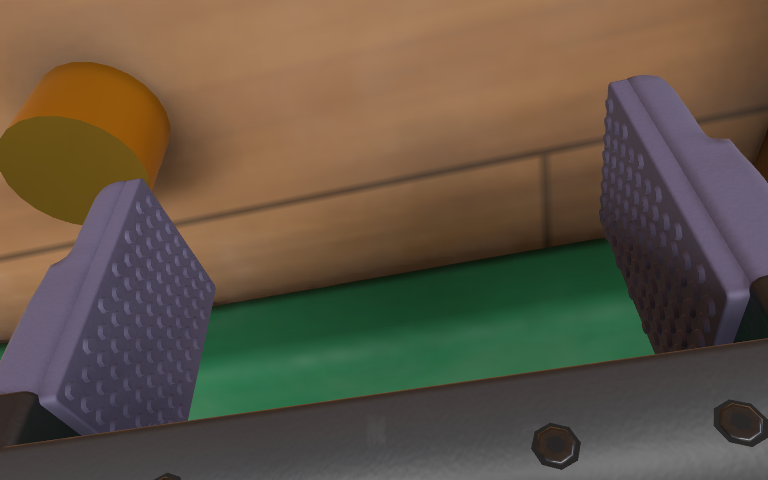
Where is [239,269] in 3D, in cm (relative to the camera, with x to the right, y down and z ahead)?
(-6.4, 1.3, 26.1)

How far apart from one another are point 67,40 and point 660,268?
0.587ft

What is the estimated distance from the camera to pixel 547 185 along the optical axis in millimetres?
233

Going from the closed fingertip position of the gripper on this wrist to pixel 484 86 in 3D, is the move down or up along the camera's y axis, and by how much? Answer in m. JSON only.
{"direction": "up", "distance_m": 0.043}

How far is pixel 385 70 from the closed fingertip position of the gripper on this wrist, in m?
0.078

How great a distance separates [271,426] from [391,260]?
0.193 meters

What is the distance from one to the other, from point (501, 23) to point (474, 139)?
0.044 m

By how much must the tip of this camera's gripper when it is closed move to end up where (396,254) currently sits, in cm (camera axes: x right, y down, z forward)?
(0.6, 1.5, 12.7)

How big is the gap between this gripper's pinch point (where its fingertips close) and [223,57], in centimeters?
9.1

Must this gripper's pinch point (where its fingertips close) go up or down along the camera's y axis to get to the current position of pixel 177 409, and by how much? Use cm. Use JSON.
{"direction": "down", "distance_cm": 4.4}

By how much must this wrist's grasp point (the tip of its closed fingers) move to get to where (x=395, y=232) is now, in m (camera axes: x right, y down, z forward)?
(0.005, 0.006, 0.117)

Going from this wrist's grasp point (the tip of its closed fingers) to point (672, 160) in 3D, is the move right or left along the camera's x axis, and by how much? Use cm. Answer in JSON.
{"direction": "right", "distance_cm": 4.6}

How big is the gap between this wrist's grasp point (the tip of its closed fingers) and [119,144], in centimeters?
9.1

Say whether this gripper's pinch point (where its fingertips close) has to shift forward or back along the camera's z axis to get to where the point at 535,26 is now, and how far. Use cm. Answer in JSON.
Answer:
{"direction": "forward", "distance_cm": 5.4}

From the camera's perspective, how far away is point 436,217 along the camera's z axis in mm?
243

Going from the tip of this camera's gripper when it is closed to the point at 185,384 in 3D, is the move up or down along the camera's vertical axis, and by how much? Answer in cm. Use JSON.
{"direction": "down", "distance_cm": 4.0}

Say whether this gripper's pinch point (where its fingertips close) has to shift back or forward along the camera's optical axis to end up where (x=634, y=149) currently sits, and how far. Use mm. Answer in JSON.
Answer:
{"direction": "back", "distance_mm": 29}

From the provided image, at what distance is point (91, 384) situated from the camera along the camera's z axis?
97mm

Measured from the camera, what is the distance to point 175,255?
5.20 inches

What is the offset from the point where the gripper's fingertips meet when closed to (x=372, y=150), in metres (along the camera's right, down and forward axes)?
(-0.004, -0.024, 0.086)
